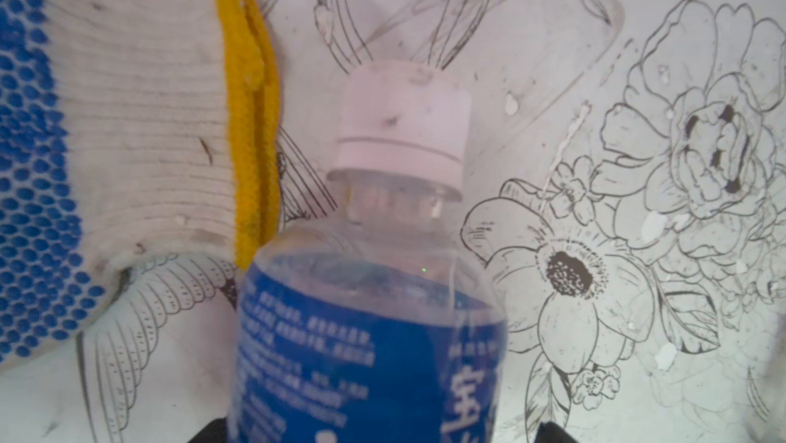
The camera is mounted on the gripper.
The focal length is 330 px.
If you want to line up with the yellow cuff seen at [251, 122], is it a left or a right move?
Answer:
left
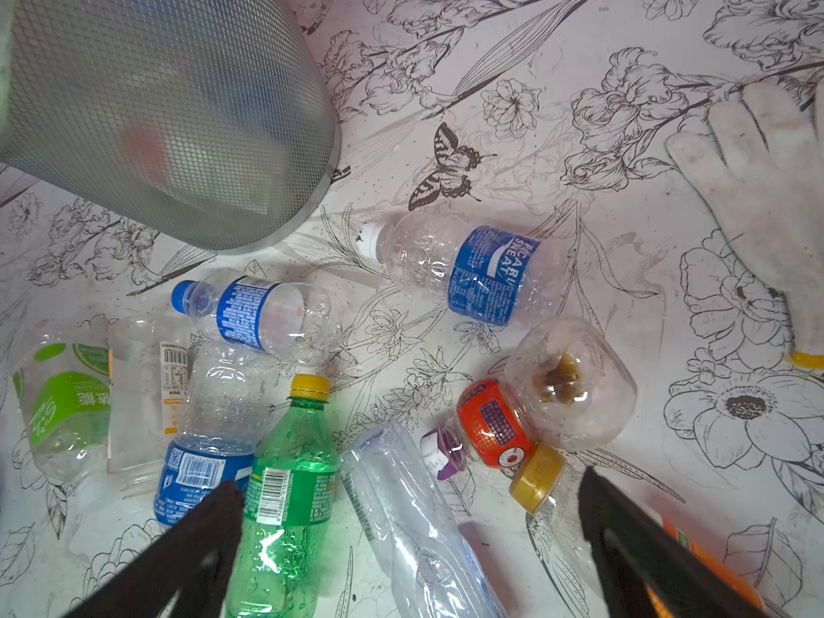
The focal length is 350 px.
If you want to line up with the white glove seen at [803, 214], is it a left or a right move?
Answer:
right
